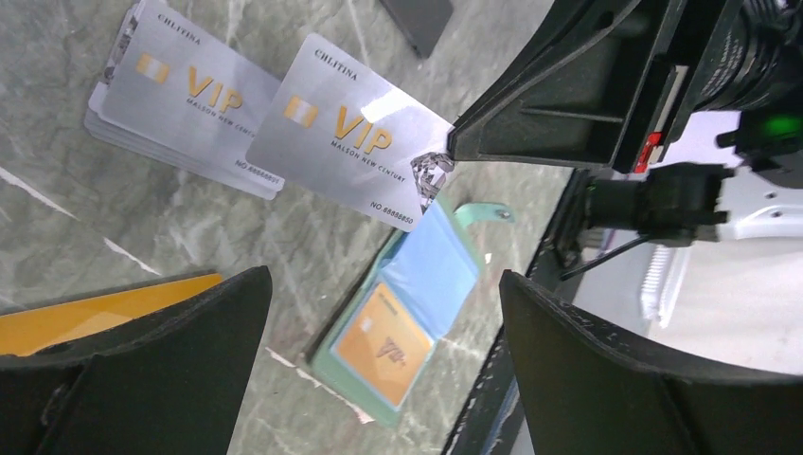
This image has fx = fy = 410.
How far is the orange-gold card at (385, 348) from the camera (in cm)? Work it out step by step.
Physical span: about 5.5 cm
Edge pixels: (361, 377), (412, 317)
Span in the image = sqrt((412 - 361)^2 + (377 - 317)^2) = 79 px
Depth = focal length * physical span / span in the image = 410 * 5.5 / 79 = 28.5 cm
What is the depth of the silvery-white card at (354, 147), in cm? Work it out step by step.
Physical span: about 5.2 cm
Edge pixels: (328, 197), (389, 84)
Span in the image = sqrt((389 - 328)^2 + (197 - 84)^2) = 128 px
Depth = focal length * physical span / span in the image = 410 * 5.2 / 128 = 16.7 cm
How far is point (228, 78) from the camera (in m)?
0.194
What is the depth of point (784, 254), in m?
1.062
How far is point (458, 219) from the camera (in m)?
0.342
